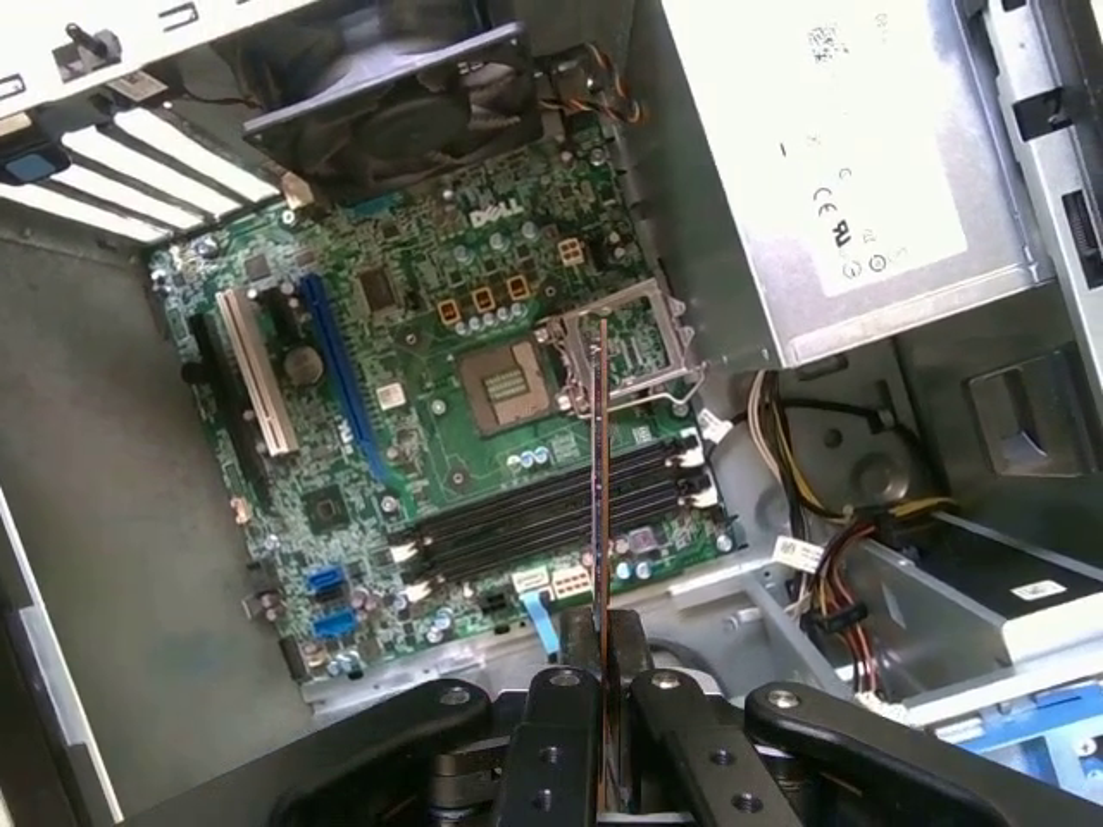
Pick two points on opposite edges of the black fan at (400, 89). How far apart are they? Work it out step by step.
Actual span ≈ 9.0 cm
Edge pixels: (246, 131), (530, 54)
Span in pixels = √((530 - 246)² + (131 - 54)²) = 294 px
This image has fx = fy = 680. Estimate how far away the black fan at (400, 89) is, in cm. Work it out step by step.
Distance = focal length × actual span / span in pixels = 680 × 9.0 / 294 = 20.8 cm
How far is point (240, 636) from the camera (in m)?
0.33
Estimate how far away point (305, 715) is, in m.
0.36
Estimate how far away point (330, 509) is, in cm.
35.4
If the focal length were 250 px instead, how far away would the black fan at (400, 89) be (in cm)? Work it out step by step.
Distance = focal length × actual span / span in pixels = 250 × 9.0 / 294 = 7.7 cm
